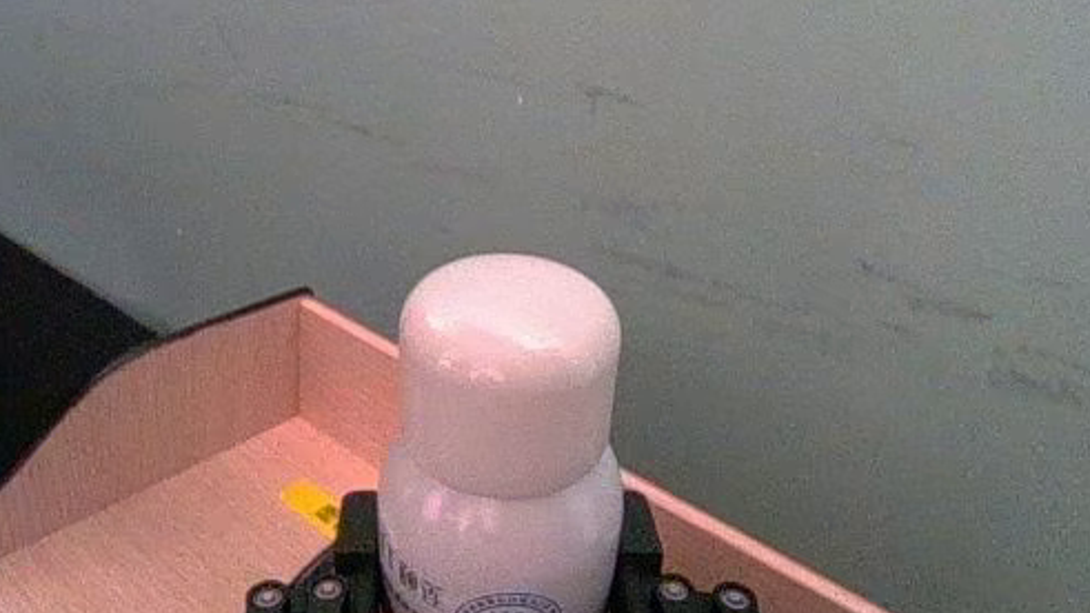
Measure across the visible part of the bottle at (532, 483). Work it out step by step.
True size ≈ 3.8 cm
Edges: (380, 486), (620, 482)
Size in pixels = √((620 - 380)² + (486 - 482)²) = 240 px
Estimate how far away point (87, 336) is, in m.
0.562
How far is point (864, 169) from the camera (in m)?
0.272
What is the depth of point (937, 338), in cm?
27.2
